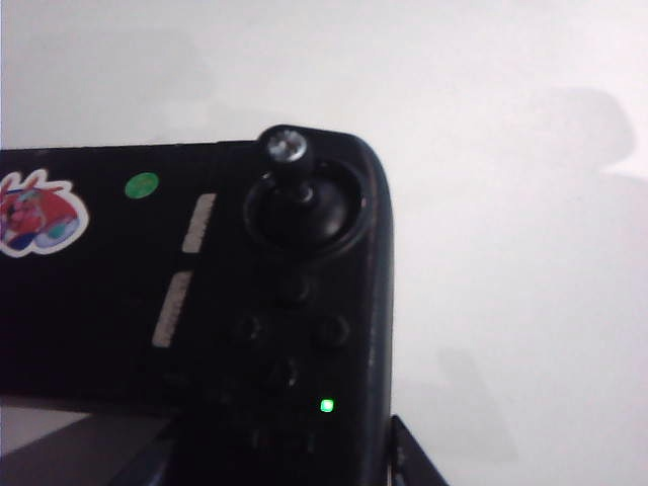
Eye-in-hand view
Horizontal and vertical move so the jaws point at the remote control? Left: 0.9 inches / up: 0.6 inches.
